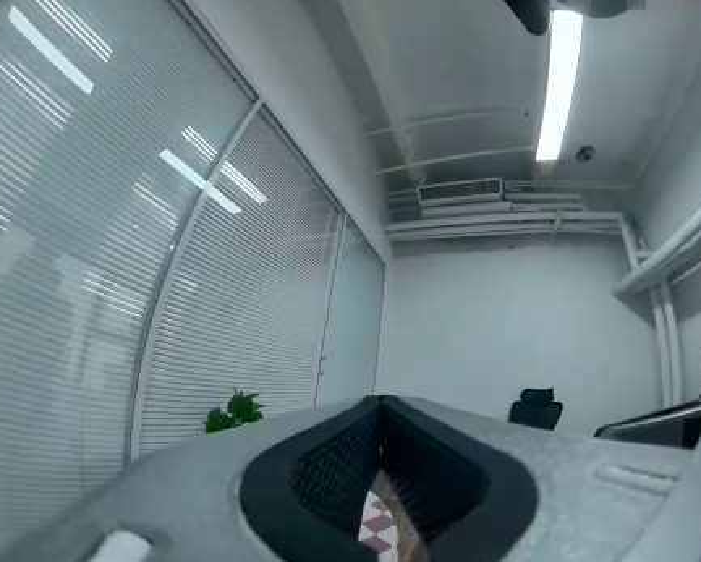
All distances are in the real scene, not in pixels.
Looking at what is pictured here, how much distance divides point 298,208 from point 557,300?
9.011 ft

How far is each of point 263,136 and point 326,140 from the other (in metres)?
0.666

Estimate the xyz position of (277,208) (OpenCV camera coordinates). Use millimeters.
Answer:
(-410, -403, 1327)

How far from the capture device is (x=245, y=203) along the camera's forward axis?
112.9 centimetres

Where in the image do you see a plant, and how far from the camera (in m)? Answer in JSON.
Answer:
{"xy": [233, 412], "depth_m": 0.836}

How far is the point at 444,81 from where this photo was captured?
169.8cm

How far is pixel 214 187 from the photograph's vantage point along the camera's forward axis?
97.3 cm

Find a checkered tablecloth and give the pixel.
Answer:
(382, 530)

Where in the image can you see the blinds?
[67,271]

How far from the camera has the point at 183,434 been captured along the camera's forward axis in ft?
2.513

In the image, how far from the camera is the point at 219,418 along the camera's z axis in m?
0.784

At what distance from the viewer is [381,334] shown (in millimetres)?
2671

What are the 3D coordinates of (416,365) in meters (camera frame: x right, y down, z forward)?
(0.689, 0.902, 2.442)

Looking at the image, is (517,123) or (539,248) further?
(539,248)

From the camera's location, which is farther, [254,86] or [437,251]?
[437,251]

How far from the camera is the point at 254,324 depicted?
1156mm

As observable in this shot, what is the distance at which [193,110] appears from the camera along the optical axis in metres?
0.831

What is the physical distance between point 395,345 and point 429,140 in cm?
229.4

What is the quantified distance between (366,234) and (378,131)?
3.304 ft

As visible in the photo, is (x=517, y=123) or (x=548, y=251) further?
(x=548, y=251)
